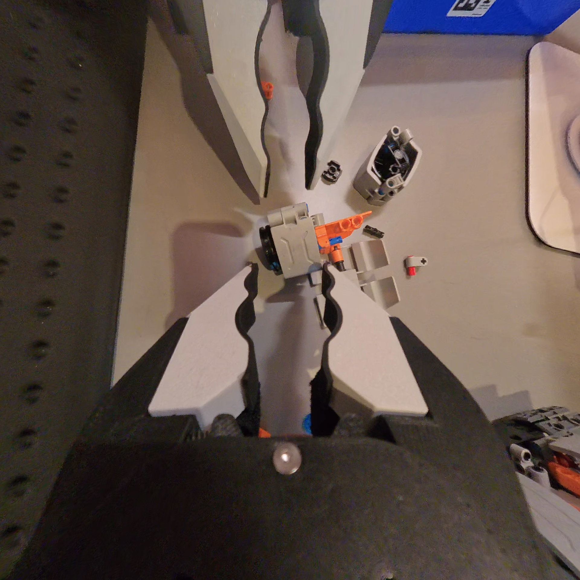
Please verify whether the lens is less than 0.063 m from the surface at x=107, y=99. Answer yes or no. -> No
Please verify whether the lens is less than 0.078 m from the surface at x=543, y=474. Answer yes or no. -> No
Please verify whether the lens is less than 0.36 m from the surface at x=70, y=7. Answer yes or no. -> Yes
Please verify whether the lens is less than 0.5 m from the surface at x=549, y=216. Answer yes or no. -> Yes
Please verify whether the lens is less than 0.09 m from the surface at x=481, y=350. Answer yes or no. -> No
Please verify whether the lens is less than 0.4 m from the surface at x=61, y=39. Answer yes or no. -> Yes
